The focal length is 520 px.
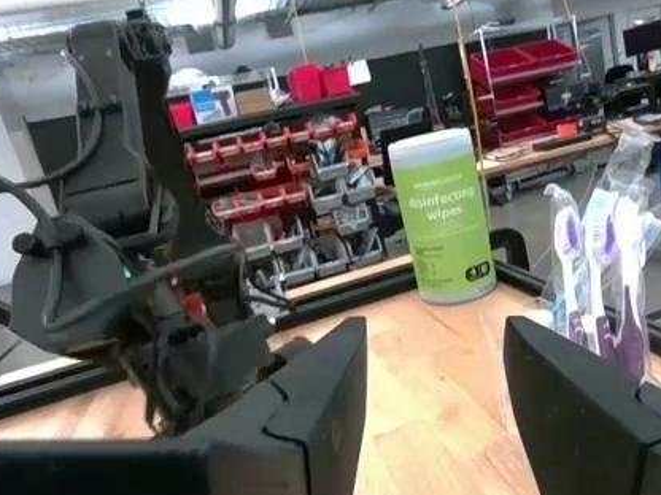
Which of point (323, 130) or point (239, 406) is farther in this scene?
point (323, 130)

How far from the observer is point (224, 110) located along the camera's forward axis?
2.274 metres

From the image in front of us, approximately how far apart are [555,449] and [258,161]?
7.538 feet

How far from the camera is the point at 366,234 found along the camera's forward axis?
8.040 ft

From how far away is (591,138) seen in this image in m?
2.513

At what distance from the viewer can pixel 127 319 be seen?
32.2cm

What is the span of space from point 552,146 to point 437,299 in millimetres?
2197

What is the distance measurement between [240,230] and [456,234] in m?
1.810

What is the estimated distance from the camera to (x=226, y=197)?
2.364 meters

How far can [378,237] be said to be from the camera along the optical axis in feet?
8.072

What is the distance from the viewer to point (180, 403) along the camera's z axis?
0.360 meters

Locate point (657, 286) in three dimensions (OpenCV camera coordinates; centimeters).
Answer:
(164.7, 19.7, 242.6)

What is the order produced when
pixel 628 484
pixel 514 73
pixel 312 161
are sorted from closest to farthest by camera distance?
pixel 628 484
pixel 312 161
pixel 514 73

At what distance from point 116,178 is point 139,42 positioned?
0.147 meters

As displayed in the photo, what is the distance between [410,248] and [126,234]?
0.387m

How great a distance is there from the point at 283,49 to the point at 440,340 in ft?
16.786

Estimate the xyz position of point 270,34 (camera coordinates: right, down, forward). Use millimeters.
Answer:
(-573, -2112, 5166)

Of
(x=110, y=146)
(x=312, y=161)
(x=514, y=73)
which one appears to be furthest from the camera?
(x=514, y=73)

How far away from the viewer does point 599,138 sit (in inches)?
97.85

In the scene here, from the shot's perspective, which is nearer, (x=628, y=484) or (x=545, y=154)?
(x=628, y=484)

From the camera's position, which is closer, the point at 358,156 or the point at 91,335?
the point at 91,335

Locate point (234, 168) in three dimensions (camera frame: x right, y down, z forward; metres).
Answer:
(-0.414, -0.346, 2.323)

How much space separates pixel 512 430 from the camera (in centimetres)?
38.1
